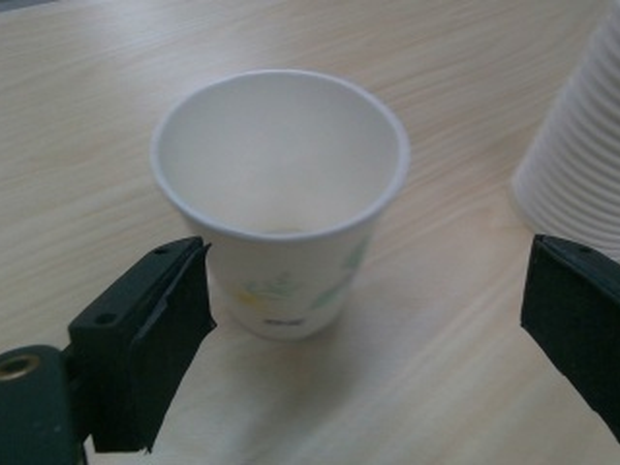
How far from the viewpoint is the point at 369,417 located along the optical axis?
15.3 cm

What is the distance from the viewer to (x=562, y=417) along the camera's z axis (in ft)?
0.504

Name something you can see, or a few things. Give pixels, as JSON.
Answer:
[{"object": "cup", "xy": [281, 194]}]

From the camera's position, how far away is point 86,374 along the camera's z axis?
66 millimetres

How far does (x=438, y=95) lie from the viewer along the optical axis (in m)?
0.278

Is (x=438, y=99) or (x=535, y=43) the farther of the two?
(x=535, y=43)

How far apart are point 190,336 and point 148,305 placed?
17 mm

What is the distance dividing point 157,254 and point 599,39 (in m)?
0.176

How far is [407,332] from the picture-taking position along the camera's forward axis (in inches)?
6.83

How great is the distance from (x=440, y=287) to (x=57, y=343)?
160mm

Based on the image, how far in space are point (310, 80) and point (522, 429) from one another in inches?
5.78

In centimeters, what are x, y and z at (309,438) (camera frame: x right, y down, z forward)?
(0.0, 7.3, 14.8)

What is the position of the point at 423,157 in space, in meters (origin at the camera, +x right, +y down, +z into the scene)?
(0.065, -0.043, 0.239)

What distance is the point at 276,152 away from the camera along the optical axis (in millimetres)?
166

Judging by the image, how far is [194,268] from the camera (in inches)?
3.48

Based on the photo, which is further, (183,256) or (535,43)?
(535,43)

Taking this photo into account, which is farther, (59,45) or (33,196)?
(59,45)

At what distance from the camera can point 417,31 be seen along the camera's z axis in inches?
13.03
